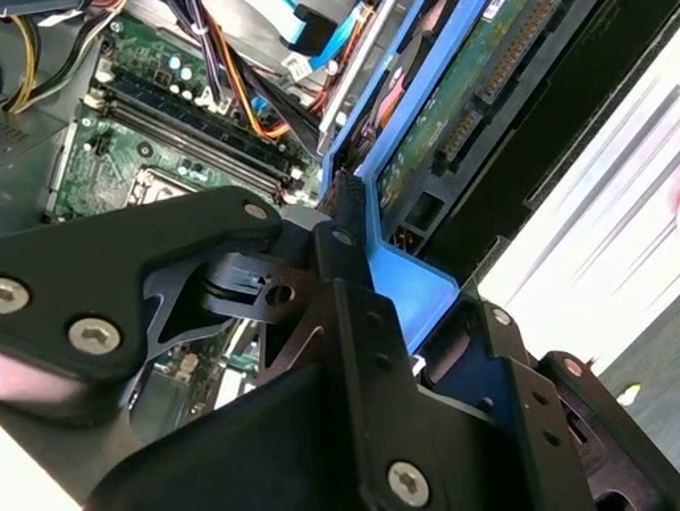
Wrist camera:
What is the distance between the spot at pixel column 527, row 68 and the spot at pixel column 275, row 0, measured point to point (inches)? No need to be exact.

It's about 4 in.

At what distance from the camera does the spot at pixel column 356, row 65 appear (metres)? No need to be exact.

Estimated at 0.29 m.

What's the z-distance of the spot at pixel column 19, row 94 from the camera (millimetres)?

Maybe 355 mm.

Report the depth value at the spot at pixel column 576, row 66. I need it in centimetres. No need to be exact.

It's 12 cm away.

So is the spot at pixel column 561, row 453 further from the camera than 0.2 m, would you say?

nope

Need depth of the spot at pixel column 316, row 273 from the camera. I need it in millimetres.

About 104 mm.

